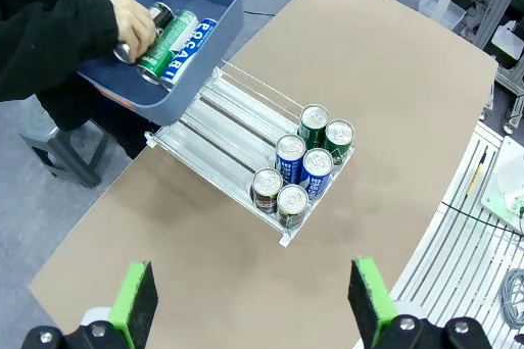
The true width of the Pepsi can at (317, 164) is 1.8 inches.
